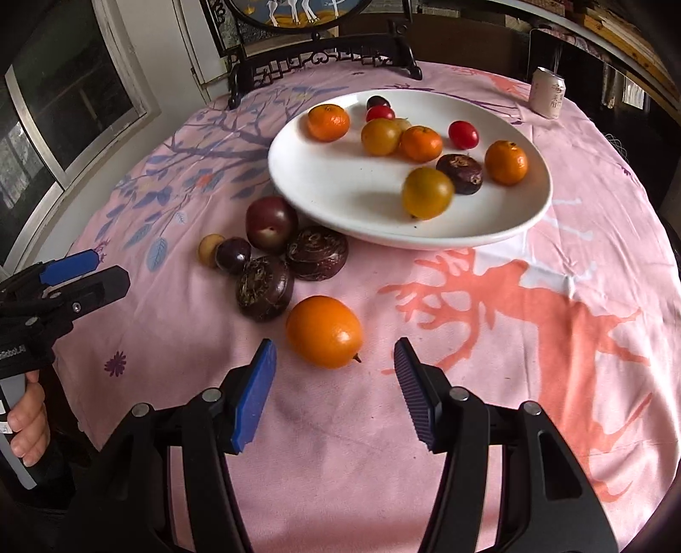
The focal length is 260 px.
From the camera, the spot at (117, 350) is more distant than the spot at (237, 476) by 52 mm.
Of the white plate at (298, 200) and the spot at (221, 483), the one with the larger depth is the white plate at (298, 200).
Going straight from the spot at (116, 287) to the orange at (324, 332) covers 118 mm.
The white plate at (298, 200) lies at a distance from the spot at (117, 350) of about 199 mm.
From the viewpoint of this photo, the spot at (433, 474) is 100 mm away.
